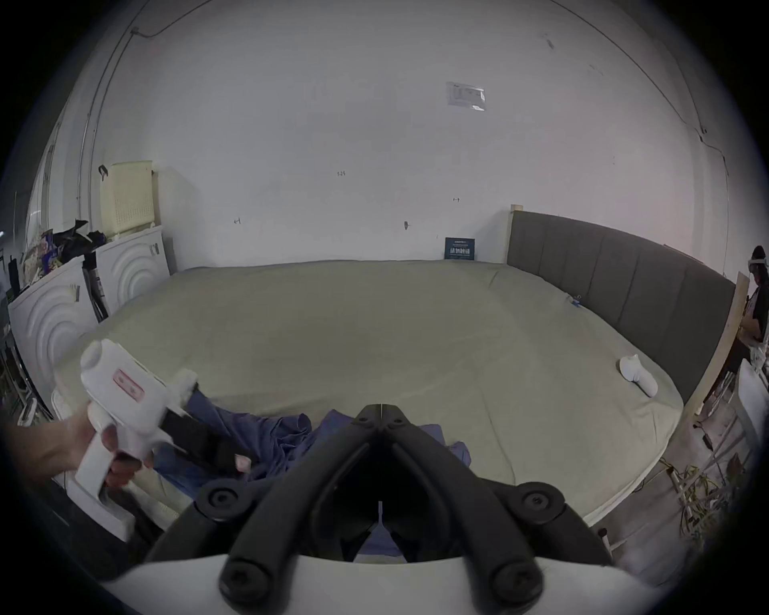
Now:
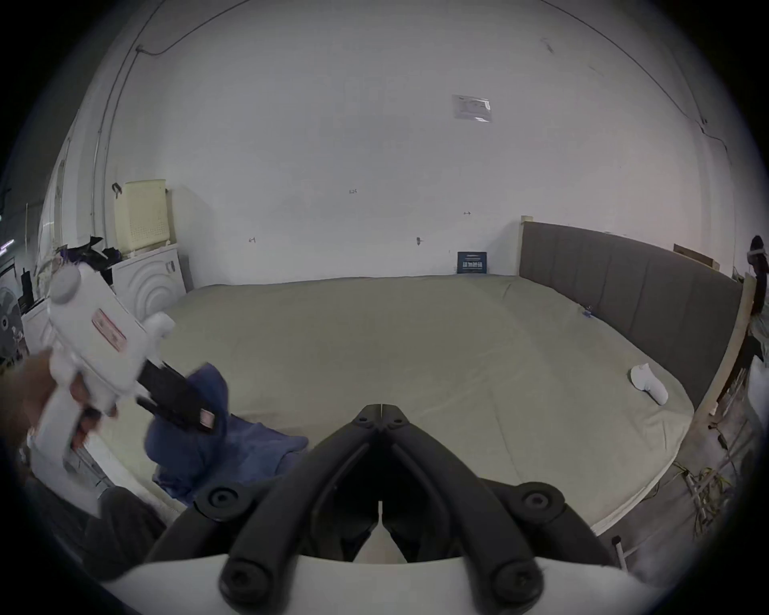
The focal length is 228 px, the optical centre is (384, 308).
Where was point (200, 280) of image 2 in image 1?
[184, 262]
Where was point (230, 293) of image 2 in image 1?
[214, 277]
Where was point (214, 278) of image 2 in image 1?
[198, 260]
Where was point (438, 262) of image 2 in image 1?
[425, 247]
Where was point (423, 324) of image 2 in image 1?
[409, 308]
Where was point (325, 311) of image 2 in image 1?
[309, 293]
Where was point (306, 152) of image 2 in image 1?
[295, 133]
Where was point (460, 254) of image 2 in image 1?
[448, 239]
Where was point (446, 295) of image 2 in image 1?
[433, 280]
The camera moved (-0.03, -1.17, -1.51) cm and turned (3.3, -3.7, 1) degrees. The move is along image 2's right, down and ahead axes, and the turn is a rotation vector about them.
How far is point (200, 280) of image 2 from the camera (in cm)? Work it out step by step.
Same point in image 1: (184, 262)
Lens distortion: too large to triangulate
Depth by eye ~ 128.9 cm
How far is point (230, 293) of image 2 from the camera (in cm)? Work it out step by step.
Same point in image 1: (214, 277)
Lens distortion: too large to triangulate
Depth by eye ~ 106.0 cm
